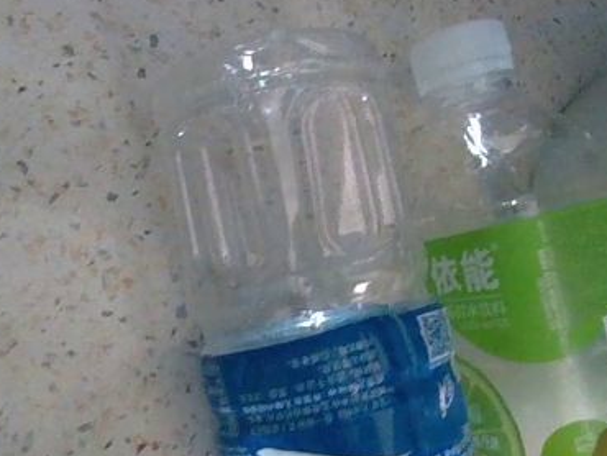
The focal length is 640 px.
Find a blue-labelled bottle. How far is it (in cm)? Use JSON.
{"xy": [335, 392], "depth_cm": 14.5}
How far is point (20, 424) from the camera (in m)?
0.164
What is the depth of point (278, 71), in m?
0.155
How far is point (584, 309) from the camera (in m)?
0.182
